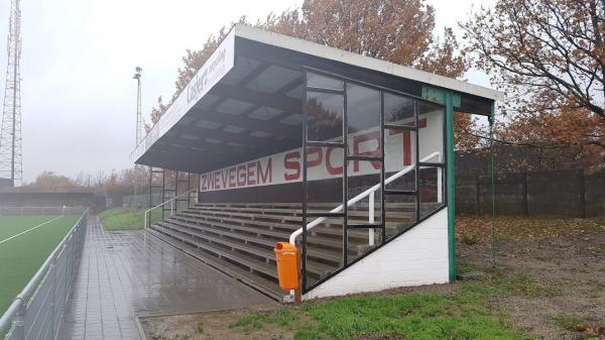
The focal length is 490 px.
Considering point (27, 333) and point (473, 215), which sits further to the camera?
point (473, 215)

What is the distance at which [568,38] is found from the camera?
13703 mm

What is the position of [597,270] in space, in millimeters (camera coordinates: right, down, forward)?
(5447, 1862, 9039)

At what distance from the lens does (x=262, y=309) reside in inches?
261

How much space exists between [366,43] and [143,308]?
556 inches

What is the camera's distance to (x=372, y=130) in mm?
8023

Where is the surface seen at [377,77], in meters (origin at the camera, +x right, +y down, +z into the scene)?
(1.24, -1.53, 8.05)

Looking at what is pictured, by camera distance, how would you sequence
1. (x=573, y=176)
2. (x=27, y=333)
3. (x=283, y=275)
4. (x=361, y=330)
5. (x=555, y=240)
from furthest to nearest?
(x=573, y=176) → (x=555, y=240) → (x=283, y=275) → (x=361, y=330) → (x=27, y=333)

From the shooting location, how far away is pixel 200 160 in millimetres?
20188

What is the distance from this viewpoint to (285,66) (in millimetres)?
7383

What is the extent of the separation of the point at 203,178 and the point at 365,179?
58.0 ft

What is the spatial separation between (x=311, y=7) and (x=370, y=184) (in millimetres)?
13589

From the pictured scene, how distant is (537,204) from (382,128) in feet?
33.3

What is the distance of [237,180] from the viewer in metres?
18.9

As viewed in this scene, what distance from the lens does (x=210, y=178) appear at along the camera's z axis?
912 inches

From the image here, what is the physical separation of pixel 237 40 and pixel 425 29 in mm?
13468

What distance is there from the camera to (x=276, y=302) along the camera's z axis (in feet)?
23.1

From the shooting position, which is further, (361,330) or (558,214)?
(558,214)

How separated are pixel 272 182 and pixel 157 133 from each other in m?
3.78

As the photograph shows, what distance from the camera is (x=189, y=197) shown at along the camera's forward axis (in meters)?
25.1

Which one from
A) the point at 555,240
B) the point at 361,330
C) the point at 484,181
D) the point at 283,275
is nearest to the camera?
the point at 361,330

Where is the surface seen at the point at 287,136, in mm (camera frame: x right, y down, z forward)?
(-395, -898, 13211)

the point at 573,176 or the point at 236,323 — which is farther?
the point at 573,176
